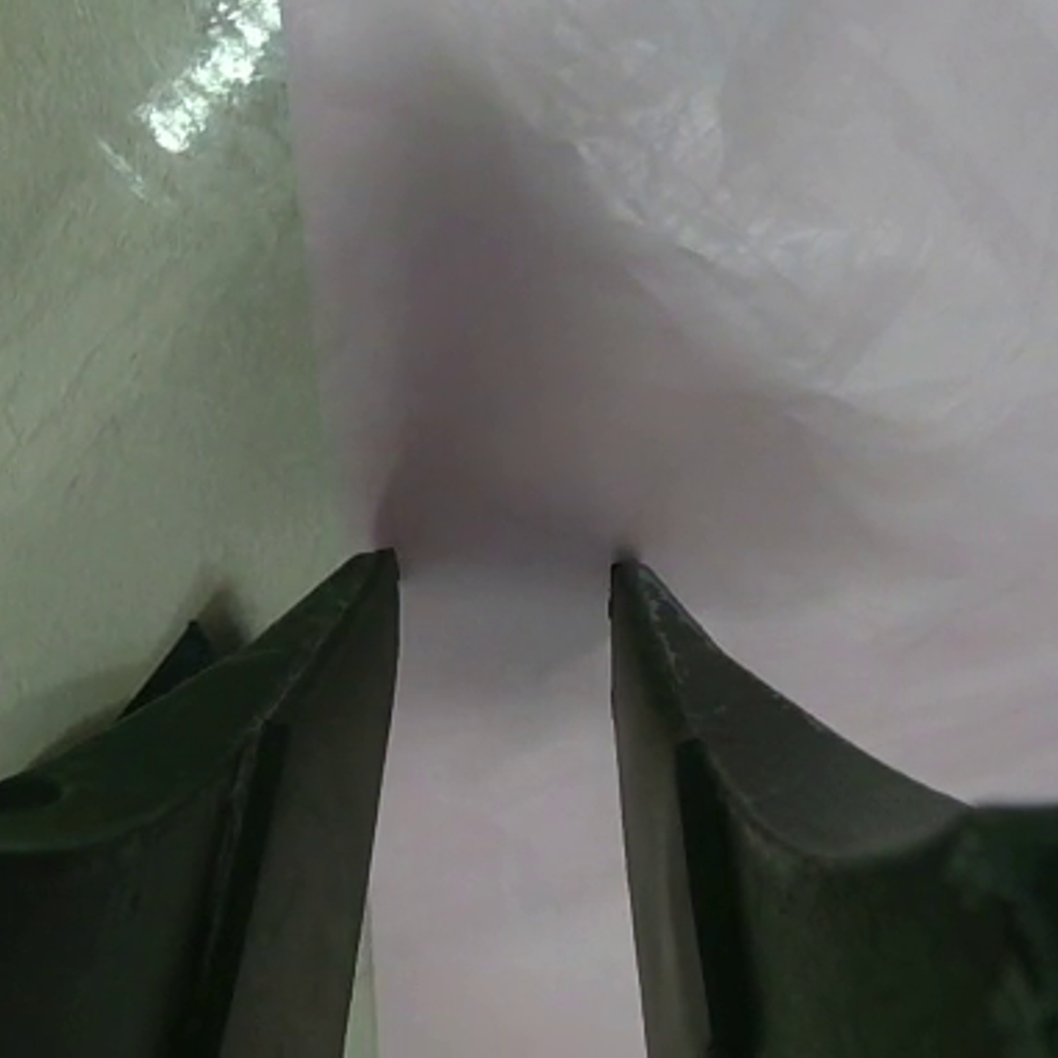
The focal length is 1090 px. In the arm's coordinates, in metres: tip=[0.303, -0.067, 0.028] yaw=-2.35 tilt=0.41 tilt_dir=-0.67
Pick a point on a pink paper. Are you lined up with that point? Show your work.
Pink paper: at (906, 143)
Going straight down, the gripper lands at: (511, 518)
Error right in the image ≈ 0.051 m
Error up in the image ≈ 0.057 m
Image right, in the arm's axes = (cos(yaw), sin(yaw)) = (cos(-2.35), sin(-2.35)) = (-0.703, -0.711)
Image up, in the arm's axes = (-sin(yaw), cos(yaw)) = (0.711, -0.703)
Move = error right × image right + error up × image up = 0.051 × (-0.703, -0.711) + 0.057 × (0.711, -0.703) = (0.005, -0.076) m
Goal = tip + move = (0.303, -0.067) + (0.005, -0.076) = (0.308, -0.143) m
Distance to move = √(0.005² + (-0.076)²) = 0.076 m
Lined up (within 0.02 m)? 0.076 ≥ 0.02, so no
